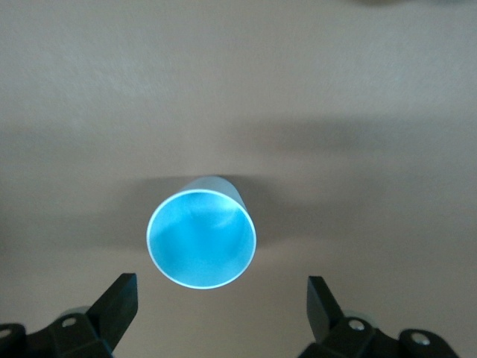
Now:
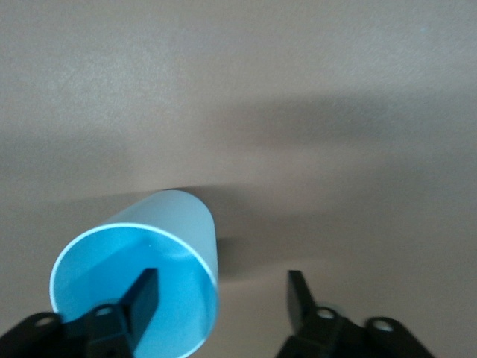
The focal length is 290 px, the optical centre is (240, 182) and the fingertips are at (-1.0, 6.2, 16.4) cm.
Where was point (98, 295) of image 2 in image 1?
[171, 248]
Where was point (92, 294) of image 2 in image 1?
[167, 247]
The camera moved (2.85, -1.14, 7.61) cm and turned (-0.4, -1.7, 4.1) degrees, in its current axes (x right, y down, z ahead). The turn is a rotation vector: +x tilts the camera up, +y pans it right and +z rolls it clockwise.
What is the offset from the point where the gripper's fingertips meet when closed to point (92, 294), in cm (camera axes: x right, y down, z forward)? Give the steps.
Same point in image 1: (167, 247)
Lens distortion: small
Without the rotation = (167, 247) rotated by (0.4, 1.7, -4.1) degrees = (181, 249)
Parallax in x = 181 - 92 = 89 px
Pixels from centre = 181 - 240 = -59 px
Depth = (focal length * move right - pixels from centre * move ahead) / parallax = (290 * 2.85 - (-59) * 7.61) / 89 = (826.5 - (-448.99)) / 89 = 1275.49 / 89 = 14.3 cm
Right of the camera ~ -7.4 cm
Down from the camera ~ 5.7 cm
Offset = (right, down, depth) - fingertips = (-7.4, 5.7, 14.3) - (-1.0, 6.2, 16.4) = (-6.4, -0.5, -2.1) cm
Would the fingertips close on that exact spot? no
